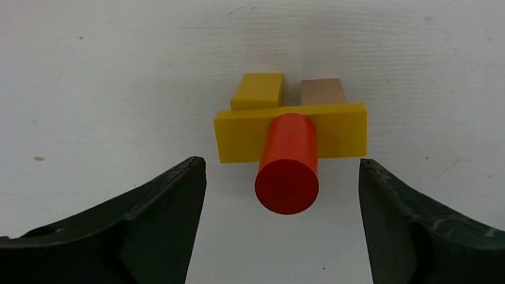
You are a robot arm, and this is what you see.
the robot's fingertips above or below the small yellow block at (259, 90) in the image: below
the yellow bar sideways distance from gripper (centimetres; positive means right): 2.8
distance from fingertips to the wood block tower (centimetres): 1.7
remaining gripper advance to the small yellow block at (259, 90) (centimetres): 6.2
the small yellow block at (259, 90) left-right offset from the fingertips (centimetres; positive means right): -1.4
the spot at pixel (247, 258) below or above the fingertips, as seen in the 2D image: below
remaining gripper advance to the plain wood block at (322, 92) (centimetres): 6.7
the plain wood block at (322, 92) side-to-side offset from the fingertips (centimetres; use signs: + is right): 2.1
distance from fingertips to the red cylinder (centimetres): 1.5
